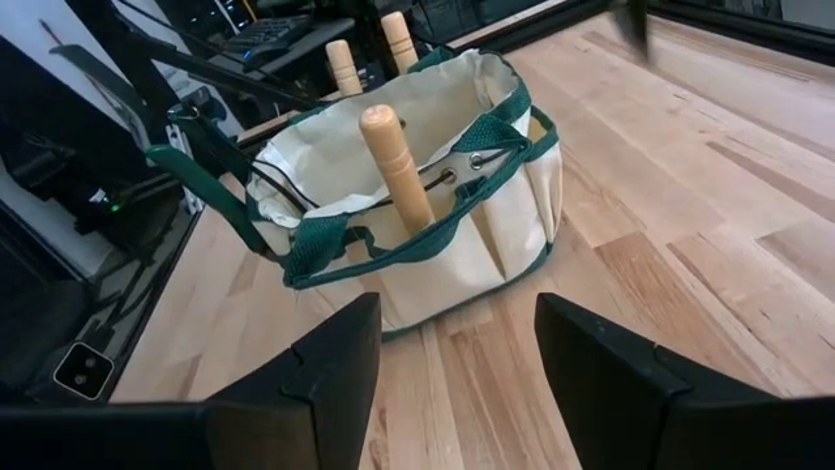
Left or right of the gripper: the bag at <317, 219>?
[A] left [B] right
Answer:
A
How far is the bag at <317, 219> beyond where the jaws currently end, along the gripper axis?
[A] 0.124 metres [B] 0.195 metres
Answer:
A
